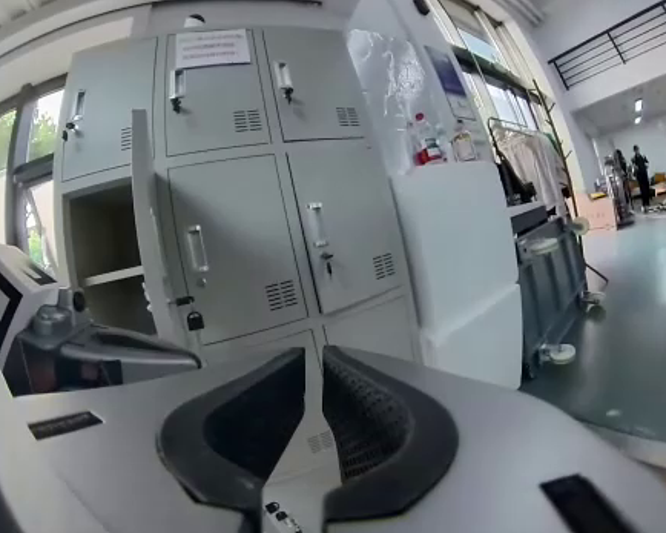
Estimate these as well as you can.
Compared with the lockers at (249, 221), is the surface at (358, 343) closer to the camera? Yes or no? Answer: no
